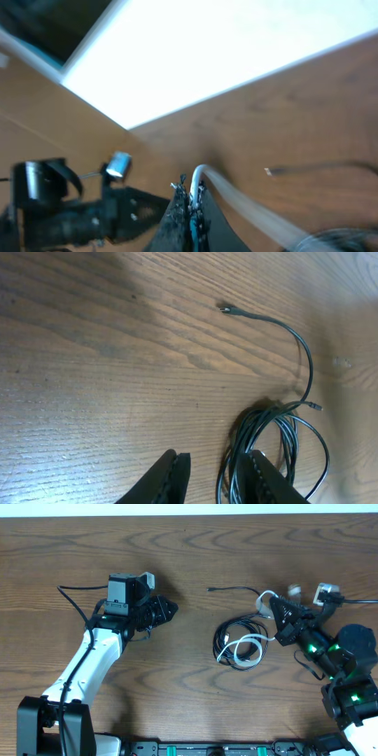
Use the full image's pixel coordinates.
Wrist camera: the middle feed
> How far across, left or right, is the loose plug at [226, 309] from the jaws?
1.5 cm right
> Is the black coil at [271, 432] within a radius of 40 cm around the gripper fingertips?
yep
> How much further along its pointing direction must the tool tip go to reach the level of the loose plug at [226, 309]?
19.3 cm
> I want to point straight at the loose plug at [226, 309]. In my camera view, up or down?
up
